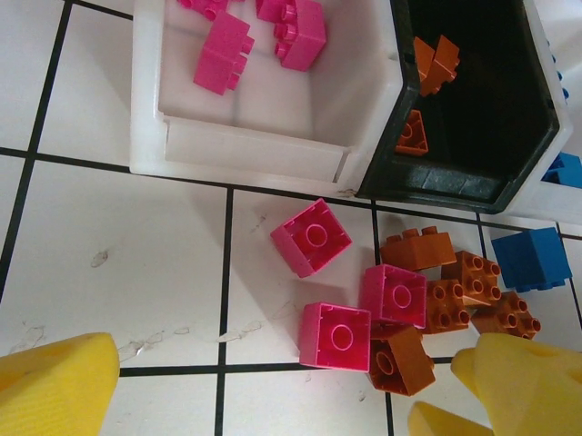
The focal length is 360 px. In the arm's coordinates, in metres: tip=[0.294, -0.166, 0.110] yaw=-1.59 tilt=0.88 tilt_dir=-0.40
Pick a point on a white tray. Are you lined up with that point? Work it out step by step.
White tray: at (246, 150)
Spot straight below the gripper: (210, 348)
Gap right in the image ≈ 0.001 m
Gap up in the image ≈ 0.092 m
Image right, in the arm's axes = (cos(yaw), sin(yaw)) = (cos(-1.59), sin(-1.59)) = (-0.019, -1.000)
Image up, in the arm's axes = (-sin(yaw), cos(yaw)) = (1.000, -0.019)
Move = gap right × image right + gap up × image up = 0.001 × (-0.019, -1.000) + 0.092 × (1.000, -0.019) = (0.092, -0.003) m
New position = tip + move = (0.294, -0.166) + (0.092, -0.003) = (0.386, -0.169) m
Length of the move = √(0.092² + (-0.003)²) = 0.092 m
Lined up (within 0.02 m)? 0.092 ≥ 0.02, so no
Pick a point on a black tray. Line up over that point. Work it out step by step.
Black tray: at (446, 177)
Spot straight below the gripper: (210, 348)
Gap right in the image ≈ 0.128 m
Gap up in the image ≈ 0.100 m
Image right, in the arm's axes = (cos(yaw), sin(yaw)) = (cos(-1.59), sin(-1.59)) = (-0.019, -1.000)
Image up, in the arm's axes = (-sin(yaw), cos(yaw)) = (1.000, -0.019)
Move = gap right × image right + gap up × image up = 0.128 × (-0.019, -1.000) + 0.100 × (1.000, -0.019) = (0.098, -0.130) m
New position = tip + move = (0.294, -0.166) + (0.098, -0.130) = (0.392, -0.296) m
Length of the move = √(0.098² + (-0.130)²) = 0.163 m
Already lined up (within 0.02 m)? 0.163 ≥ 0.02, so no
